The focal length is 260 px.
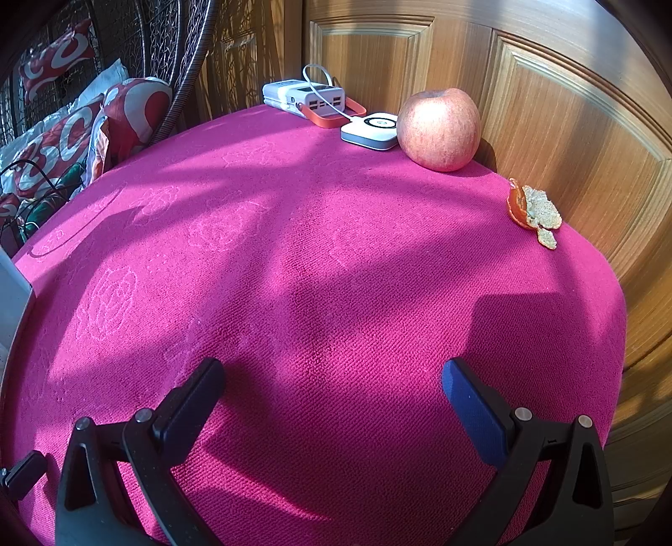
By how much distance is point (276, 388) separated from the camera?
0.104 meters

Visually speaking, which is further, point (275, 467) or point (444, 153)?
point (444, 153)

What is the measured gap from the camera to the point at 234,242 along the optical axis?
15.6 cm

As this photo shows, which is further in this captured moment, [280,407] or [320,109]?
[320,109]

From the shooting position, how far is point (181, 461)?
0.057 m

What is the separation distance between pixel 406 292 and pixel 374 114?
0.823 feet

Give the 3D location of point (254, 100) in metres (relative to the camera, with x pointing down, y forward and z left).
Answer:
(-0.415, 0.457, 0.180)

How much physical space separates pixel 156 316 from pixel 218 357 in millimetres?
50

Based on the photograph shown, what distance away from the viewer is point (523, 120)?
17.0 centimetres

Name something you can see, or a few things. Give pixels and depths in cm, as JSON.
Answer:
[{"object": "apple", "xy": [439, 124], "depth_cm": 17.0}]

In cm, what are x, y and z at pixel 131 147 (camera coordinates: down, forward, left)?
(-20.3, 25.6, 30.3)

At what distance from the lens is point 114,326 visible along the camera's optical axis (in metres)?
0.116

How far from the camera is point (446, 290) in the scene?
135 millimetres

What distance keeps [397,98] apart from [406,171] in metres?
0.160

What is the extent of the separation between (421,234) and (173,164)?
0.903 ft

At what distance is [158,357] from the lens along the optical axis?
4.26 inches

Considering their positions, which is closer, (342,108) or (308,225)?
(308,225)

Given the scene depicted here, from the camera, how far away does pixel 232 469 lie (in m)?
0.080
